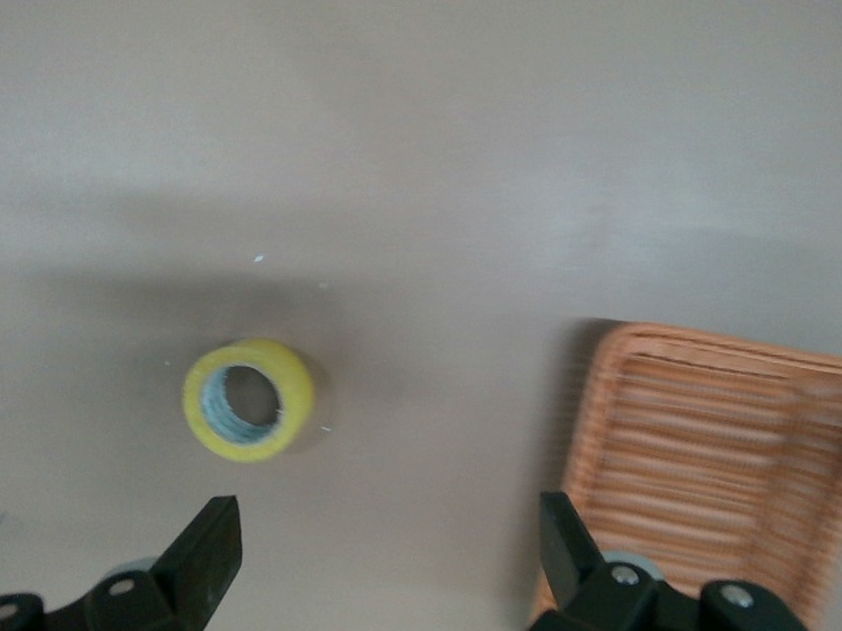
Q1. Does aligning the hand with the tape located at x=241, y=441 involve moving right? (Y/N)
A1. N.

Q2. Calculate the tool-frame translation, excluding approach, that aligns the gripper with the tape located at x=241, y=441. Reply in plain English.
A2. Move 16.0 centimeters left and 9.4 centimeters down.

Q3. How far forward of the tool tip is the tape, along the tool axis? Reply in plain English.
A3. About 31.2 centimeters, forward only.

